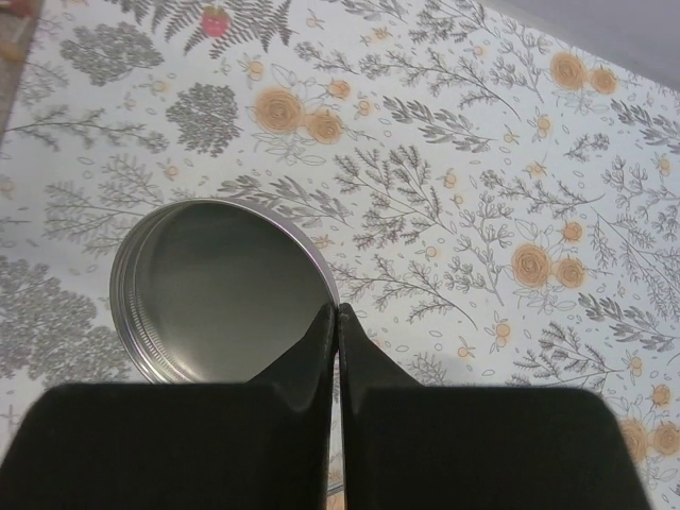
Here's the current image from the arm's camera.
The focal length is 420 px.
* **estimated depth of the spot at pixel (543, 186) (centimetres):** 38.9
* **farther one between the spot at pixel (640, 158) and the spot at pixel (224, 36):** spot at pixel (640, 158)
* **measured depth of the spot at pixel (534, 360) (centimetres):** 36.6
